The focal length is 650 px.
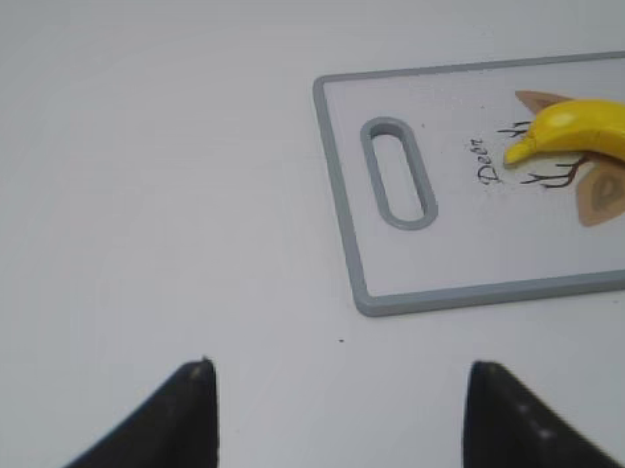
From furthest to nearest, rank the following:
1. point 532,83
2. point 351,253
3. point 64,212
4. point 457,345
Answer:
point 532,83 > point 64,212 > point 351,253 > point 457,345

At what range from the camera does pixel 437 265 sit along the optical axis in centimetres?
41.3

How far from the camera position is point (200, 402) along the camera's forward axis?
105 millimetres

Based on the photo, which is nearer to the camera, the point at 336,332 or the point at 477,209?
the point at 336,332

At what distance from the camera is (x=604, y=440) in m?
0.346

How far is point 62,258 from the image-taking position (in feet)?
1.404

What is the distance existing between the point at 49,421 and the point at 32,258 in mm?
118

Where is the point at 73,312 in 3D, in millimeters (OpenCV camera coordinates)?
(-145, 48, 401)

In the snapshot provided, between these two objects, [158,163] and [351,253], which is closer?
[351,253]

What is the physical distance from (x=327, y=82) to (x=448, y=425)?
296 millimetres

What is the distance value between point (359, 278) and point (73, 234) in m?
0.194

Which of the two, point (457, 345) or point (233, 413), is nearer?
point (233, 413)

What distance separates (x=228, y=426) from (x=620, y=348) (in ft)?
0.759

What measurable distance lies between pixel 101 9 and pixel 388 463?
0.486 metres

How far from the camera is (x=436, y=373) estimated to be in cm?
37.2

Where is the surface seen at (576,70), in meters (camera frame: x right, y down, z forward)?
(0.219, -0.136, 0.538)

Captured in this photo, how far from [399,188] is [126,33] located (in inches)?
11.76

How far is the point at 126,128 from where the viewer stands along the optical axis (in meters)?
0.507

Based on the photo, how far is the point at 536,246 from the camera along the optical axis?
1.381 feet

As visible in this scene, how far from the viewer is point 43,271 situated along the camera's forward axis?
1.381 feet

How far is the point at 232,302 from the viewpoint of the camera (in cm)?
40.4

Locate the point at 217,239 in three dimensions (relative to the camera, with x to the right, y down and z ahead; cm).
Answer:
(-6.3, 0.4, 43.6)

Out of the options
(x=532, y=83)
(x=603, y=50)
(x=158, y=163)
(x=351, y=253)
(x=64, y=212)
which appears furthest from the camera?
(x=603, y=50)
